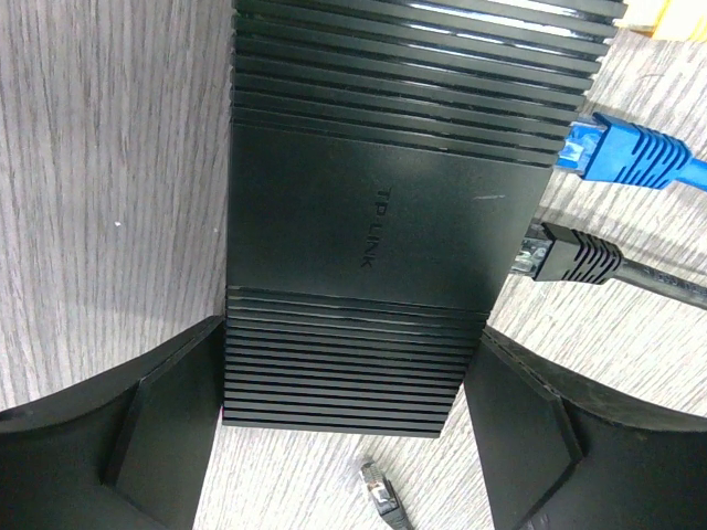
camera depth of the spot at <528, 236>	12.4 cm
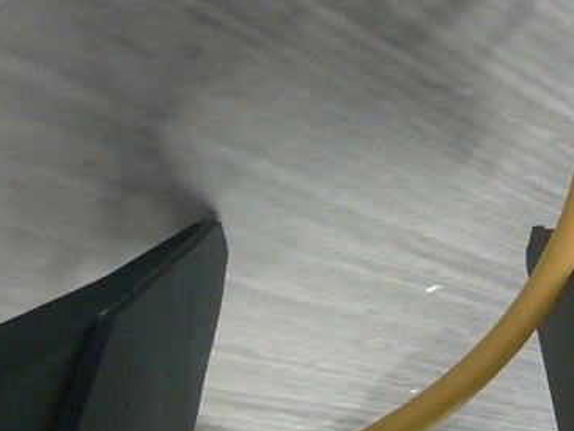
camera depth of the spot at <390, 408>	21.8 cm
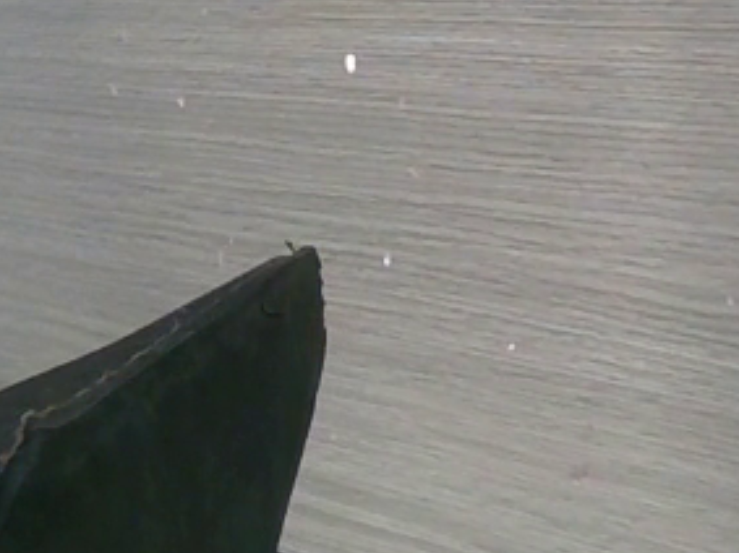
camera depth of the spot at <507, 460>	35.8 cm
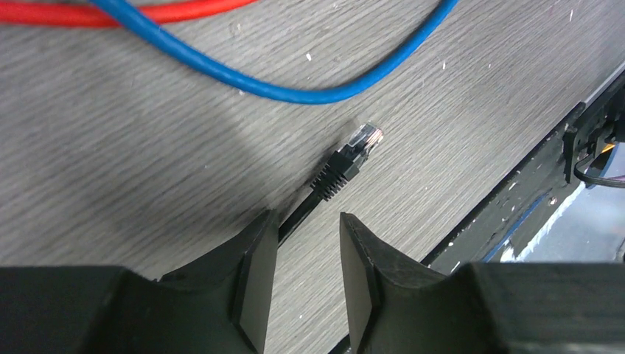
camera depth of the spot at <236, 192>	13.9 cm
